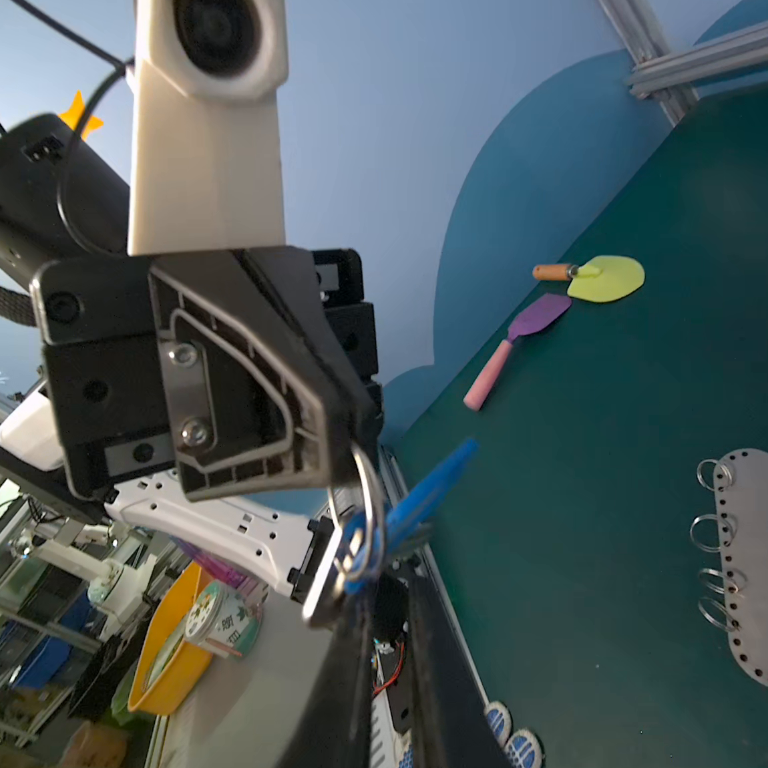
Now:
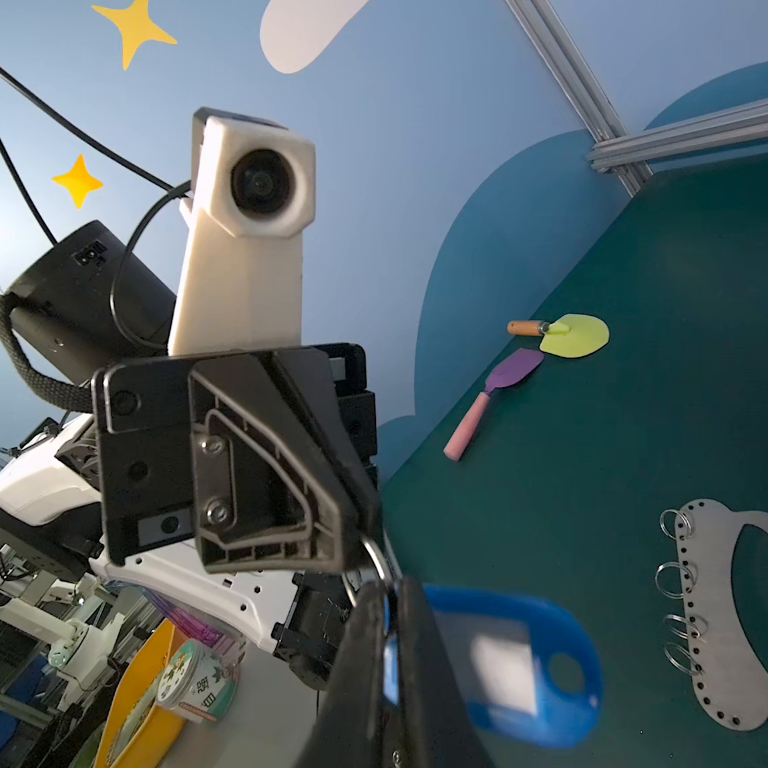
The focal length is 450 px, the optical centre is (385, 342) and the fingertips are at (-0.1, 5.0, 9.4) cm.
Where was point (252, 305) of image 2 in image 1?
[222, 194]
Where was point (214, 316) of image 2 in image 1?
[176, 207]
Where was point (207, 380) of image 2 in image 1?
[168, 275]
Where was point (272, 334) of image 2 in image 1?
[250, 232]
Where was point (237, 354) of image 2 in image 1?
[207, 251]
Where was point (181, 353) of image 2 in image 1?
[142, 252]
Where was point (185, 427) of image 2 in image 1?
[150, 336]
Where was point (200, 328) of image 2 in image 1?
[161, 222]
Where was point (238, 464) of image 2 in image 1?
[213, 376]
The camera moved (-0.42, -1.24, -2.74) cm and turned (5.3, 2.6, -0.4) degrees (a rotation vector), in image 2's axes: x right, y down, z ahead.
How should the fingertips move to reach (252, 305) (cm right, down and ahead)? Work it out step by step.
Match in image 1: (222, 194)
Lens distortion: small, but non-square pixels can throw off triangulation
Depth by eye ≈ 15.6 cm
Right of the camera = (x - centre x) * depth / focal length = (252 - 385) * 15.6 / 450 = -4.6 cm
Down from the camera = (y - centre y) * depth / focal length = (305 - 342) * 15.6 / 450 = -1.3 cm
Offset = (right, down, depth) - fingertips = (-4.6, -1.3, 15.6) - (-0.1, 5.0, 9.4) = (-4.5, -6.3, 6.2) cm
Between the fingers? no
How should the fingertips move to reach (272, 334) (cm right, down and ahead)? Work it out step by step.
Match in image 1: (250, 232)
Lens distortion: small, but non-square pixels can throw off triangulation
Depth by eye ≈ 16.2 cm
Right of the camera = (x - centre x) * depth / focal length = (272 - 385) * 16.2 / 450 = -4.1 cm
Down from the camera = (y - centre y) * depth / focal length = (334 - 342) * 16.2 / 450 = -0.3 cm
Offset = (right, down, depth) - fingertips = (-4.1, -0.3, 16.2) - (-0.1, 5.0, 9.4) = (-4.0, -5.3, 6.8) cm
Between the fingers? no
